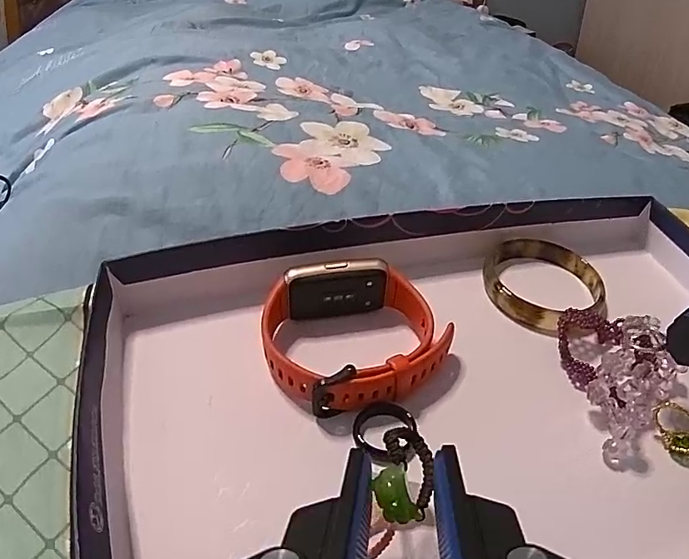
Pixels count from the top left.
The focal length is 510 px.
Q: What's the depth of the surface at 402,209 in this frame (cm)?
A: 43.7cm
Q: checking depth order, the surface at 410,335 or the surface at 571,203 nearer the camera?
A: the surface at 410,335
Q: Is the surface at 619,471 farther from the camera than the surface at 195,282? True or false?
A: false
Q: What depth would a depth sensor at the camera report for the surface at 143,293 (cm)?
A: 21.2cm
Q: What's the z-distance of the surface at 195,358 from the camera (cm)?
A: 20.0cm
Q: How far apart are the surface at 143,293 and the surface at 619,471 in real space, point to point (cm)?
A: 20.5cm
Q: how far is it the surface at 195,282 to the surface at 571,203
[cm]
A: 19.6cm
